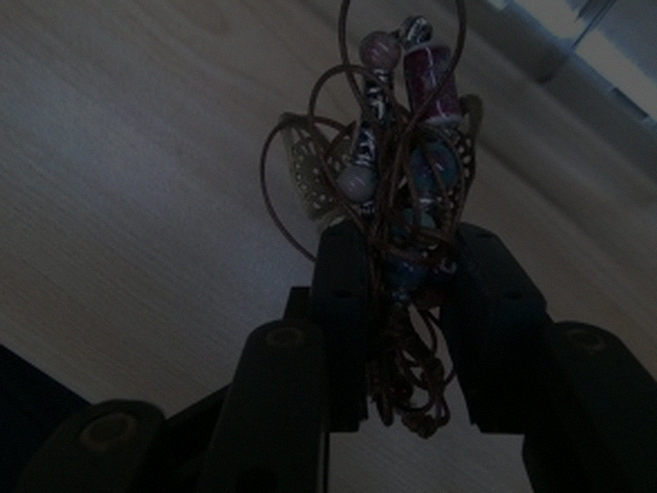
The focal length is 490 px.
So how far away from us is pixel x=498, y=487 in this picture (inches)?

6.8 in

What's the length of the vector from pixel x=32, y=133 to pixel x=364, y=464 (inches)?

6.3 in

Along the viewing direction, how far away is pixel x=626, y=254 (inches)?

6.0 in

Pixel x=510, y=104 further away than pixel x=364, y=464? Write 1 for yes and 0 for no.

0

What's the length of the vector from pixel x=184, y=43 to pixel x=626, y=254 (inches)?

6.2 in

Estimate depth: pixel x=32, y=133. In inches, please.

6.5 in

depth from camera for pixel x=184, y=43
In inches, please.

6.1 in

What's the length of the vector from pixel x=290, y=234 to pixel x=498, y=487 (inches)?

4.7 in

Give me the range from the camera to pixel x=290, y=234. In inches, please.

6.4 in

